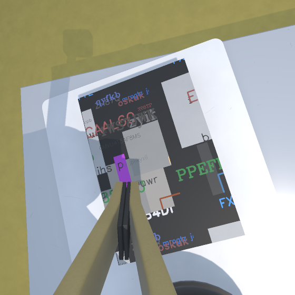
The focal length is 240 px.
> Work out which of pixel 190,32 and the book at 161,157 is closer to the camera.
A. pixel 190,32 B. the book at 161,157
B
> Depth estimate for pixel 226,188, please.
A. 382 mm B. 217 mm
B
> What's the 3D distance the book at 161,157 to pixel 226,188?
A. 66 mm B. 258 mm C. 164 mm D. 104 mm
A
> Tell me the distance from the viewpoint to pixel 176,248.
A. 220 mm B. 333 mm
A
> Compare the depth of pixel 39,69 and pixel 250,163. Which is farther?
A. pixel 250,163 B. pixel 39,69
B
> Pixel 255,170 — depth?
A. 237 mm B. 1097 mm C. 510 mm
A
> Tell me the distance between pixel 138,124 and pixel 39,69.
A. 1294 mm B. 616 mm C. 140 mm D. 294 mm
A
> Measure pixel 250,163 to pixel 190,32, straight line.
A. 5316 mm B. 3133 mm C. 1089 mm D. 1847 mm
C
